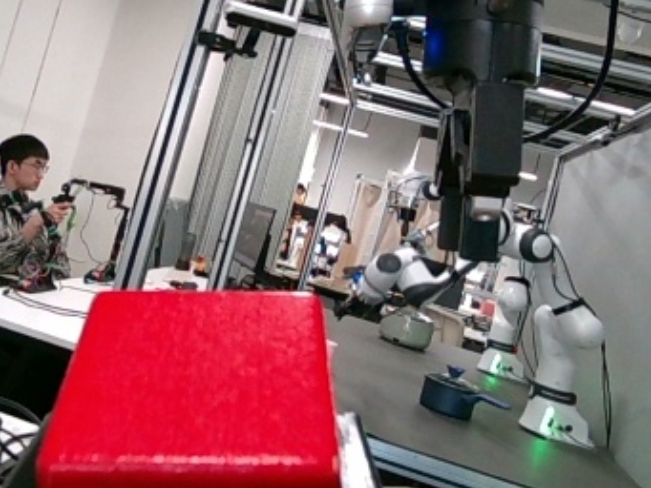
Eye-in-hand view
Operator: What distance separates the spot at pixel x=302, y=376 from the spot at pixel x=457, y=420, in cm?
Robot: 230.0cm
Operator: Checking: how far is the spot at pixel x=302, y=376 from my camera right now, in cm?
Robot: 13.0cm
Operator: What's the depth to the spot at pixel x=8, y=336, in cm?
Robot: 197.6cm
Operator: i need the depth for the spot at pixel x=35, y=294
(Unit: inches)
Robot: 91.1in
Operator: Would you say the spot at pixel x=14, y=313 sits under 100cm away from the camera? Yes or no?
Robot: no
